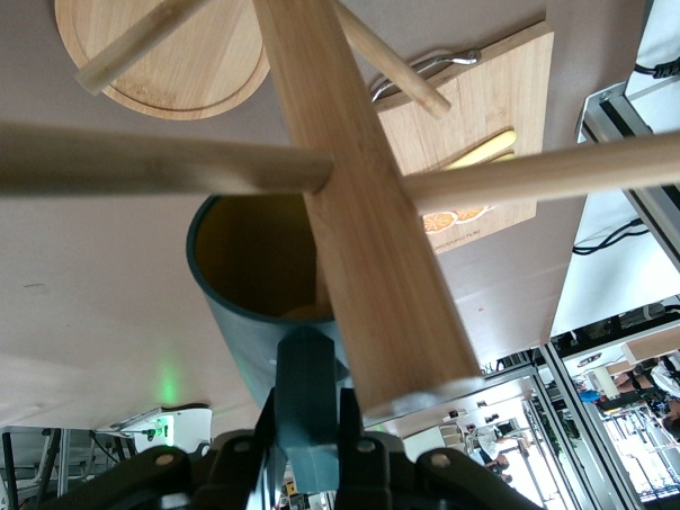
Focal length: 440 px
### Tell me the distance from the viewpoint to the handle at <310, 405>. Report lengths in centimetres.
Approximately 12.4 centimetres

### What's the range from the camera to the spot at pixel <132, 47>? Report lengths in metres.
Approximately 0.164 metres

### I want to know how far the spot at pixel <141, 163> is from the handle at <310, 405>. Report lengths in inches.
Approximately 3.3 inches

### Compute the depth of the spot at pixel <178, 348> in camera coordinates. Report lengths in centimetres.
Approximately 76.2 centimetres

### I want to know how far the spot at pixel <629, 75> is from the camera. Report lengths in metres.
Approximately 0.454 metres

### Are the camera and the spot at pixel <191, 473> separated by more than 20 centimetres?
No

